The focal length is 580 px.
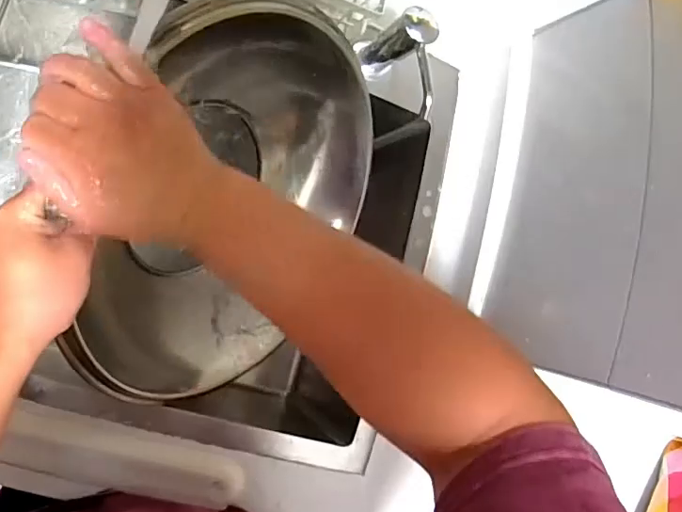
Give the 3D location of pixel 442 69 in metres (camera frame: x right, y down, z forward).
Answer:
(0.119, -0.202, 0.606)

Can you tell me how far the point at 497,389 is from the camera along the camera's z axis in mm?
284

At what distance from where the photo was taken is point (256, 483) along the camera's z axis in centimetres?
52.4

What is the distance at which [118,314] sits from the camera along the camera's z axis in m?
0.41

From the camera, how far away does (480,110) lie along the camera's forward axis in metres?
0.61

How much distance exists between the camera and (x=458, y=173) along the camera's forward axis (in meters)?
0.60

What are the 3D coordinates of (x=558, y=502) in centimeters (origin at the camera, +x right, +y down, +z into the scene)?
(10.3, 10.0, 22.9)

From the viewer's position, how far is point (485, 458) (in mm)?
263

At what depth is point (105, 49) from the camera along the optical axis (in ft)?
0.98

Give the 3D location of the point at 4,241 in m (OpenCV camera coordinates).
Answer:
(-0.190, -0.014, 0.293)

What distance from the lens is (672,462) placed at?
71.6 cm

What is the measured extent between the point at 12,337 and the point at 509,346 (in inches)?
10.76

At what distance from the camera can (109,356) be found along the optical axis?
16.06 inches

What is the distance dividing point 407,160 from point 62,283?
408 mm
